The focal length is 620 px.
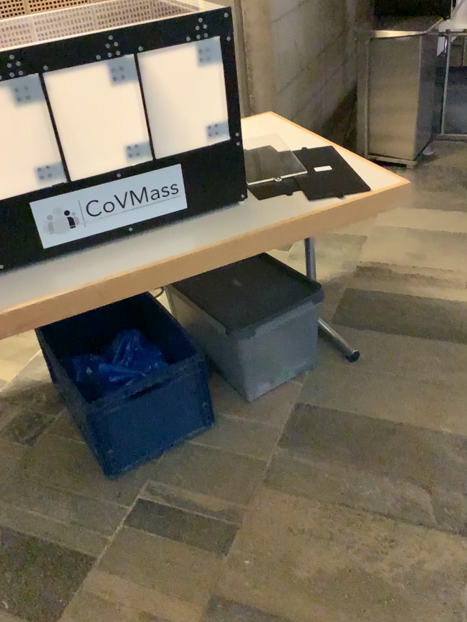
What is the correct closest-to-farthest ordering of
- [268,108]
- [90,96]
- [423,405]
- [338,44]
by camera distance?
[90,96], [423,405], [268,108], [338,44]

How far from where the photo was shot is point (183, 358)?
2.06 metres

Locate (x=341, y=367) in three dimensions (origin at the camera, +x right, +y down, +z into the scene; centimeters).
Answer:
(39, 21, 228)

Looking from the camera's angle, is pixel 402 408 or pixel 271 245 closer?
pixel 271 245

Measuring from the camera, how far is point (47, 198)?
153 centimetres

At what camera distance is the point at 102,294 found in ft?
5.06

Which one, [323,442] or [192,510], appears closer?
[192,510]

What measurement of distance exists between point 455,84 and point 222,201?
2907 mm

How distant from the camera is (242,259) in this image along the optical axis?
218 cm

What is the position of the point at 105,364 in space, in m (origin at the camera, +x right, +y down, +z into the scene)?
(-0.46, 0.19, 2.21)

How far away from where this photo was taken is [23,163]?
1462mm

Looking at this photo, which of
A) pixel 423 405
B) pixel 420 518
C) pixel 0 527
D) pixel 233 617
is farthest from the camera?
pixel 423 405

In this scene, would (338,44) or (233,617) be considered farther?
(338,44)

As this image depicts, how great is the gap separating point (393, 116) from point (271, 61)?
31.5 inches

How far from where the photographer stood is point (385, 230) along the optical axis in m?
3.09

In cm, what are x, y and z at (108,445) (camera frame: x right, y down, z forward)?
(-38, 41, 191)

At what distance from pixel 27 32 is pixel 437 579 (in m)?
1.74

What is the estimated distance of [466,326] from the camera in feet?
7.81

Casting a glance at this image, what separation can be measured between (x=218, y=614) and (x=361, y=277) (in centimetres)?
161

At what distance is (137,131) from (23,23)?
18.6 inches

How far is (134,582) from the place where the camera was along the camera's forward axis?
5.42 feet

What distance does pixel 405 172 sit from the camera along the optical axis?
360cm

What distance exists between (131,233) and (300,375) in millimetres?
881
